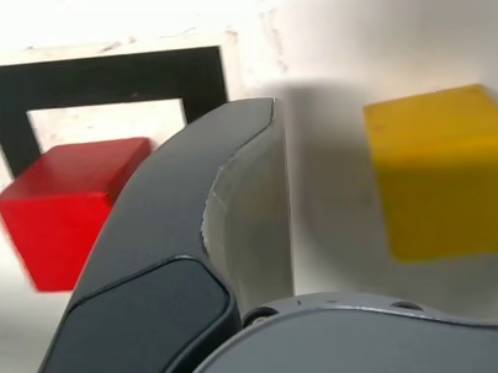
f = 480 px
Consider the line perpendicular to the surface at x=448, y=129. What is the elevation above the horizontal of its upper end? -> 1 degree
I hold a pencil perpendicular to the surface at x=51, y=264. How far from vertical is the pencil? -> 2 degrees
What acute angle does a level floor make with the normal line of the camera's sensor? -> 57 degrees
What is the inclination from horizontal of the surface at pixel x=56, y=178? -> 89 degrees
